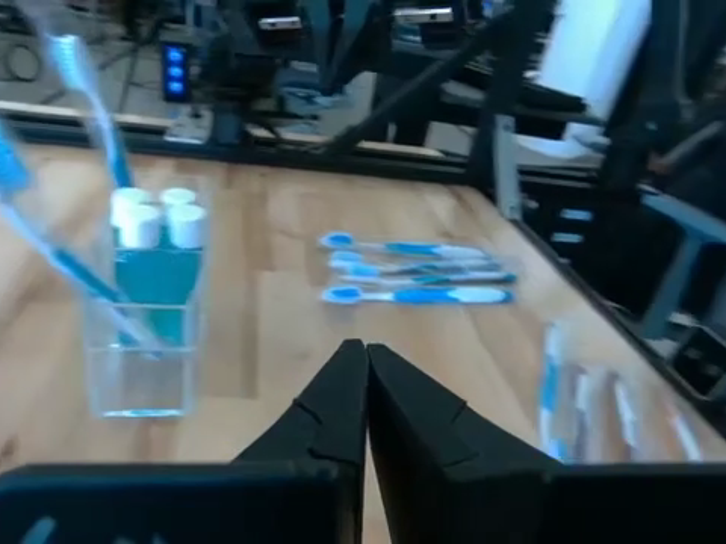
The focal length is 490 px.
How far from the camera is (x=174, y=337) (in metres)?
0.320

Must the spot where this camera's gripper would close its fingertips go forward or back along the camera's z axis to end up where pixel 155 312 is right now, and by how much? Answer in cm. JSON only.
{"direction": "forward", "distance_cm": 19.7}

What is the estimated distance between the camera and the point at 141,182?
0.570 m

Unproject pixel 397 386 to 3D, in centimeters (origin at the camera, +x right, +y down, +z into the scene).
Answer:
(0.6, 1.9, 8.3)

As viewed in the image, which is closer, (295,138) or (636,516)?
(636,516)

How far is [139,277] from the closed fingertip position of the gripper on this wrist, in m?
0.235

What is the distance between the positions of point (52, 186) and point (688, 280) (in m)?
1.384

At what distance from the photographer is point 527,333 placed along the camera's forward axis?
44.3cm

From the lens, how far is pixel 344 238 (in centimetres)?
53.0

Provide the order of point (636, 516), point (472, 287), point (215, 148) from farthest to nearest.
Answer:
1. point (215, 148)
2. point (472, 287)
3. point (636, 516)

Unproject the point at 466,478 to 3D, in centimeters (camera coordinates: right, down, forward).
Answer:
(1.1, 2.3, 5.4)

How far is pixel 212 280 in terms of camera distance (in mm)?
427

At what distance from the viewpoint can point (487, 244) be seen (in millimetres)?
591

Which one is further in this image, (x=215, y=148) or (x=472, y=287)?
(x=215, y=148)

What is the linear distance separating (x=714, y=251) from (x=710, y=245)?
3.0cm

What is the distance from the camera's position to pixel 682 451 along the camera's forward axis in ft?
1.176

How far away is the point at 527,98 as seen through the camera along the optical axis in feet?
3.679

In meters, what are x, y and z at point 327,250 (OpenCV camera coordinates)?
(-0.038, -0.023, 0.509)

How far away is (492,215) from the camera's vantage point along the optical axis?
68.3 cm

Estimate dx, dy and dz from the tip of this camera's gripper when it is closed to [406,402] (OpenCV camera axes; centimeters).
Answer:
(0.6, 0.0, -3.3)

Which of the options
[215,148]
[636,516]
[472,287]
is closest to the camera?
[636,516]

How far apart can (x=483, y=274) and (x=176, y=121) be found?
498 millimetres

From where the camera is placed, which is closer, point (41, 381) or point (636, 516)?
point (636, 516)

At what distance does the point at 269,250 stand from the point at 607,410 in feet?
1.058

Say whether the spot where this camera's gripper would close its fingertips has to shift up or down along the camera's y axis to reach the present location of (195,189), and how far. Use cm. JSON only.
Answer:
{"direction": "up", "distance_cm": 12.0}

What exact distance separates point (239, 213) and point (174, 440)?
31.8 centimetres

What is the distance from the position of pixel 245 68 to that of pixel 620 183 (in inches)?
23.69
